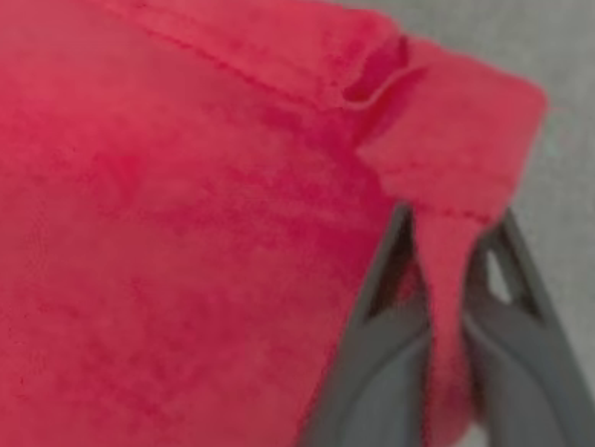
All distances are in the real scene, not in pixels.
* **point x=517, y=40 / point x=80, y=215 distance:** 12.4cm
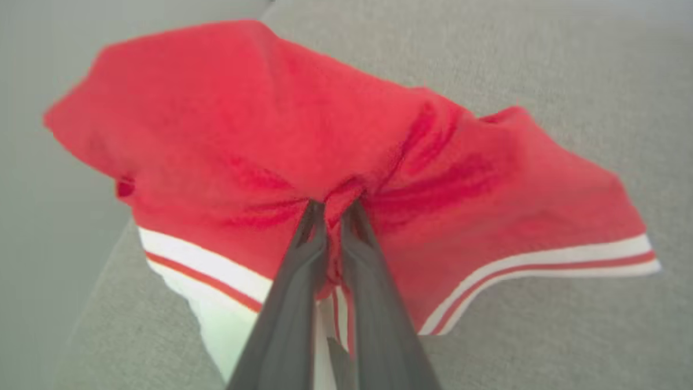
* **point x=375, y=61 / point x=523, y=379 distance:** 21.6cm
